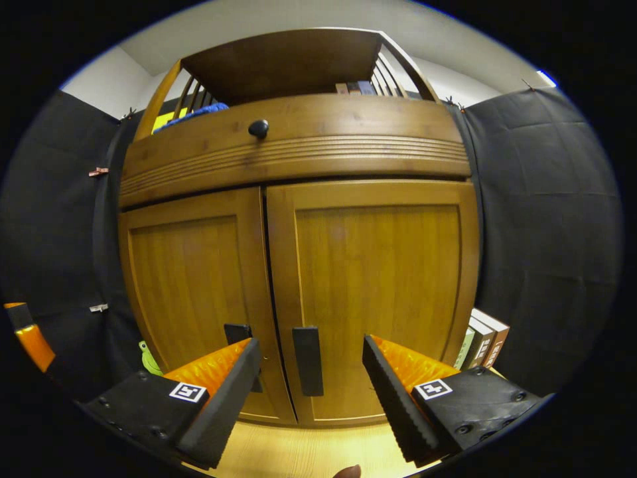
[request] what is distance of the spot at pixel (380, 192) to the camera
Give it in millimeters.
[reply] Roughly 242 millimeters.
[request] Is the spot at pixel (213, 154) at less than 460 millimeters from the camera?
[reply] Yes.
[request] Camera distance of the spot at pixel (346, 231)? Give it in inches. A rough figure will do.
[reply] That's 10 inches.
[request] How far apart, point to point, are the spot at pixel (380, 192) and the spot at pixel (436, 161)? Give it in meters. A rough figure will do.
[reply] 0.10 meters or so.
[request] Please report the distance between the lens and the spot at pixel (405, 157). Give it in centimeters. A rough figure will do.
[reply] Roughly 24 centimeters from the viewpoint.
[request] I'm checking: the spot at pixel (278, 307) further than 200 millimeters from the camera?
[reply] Yes.
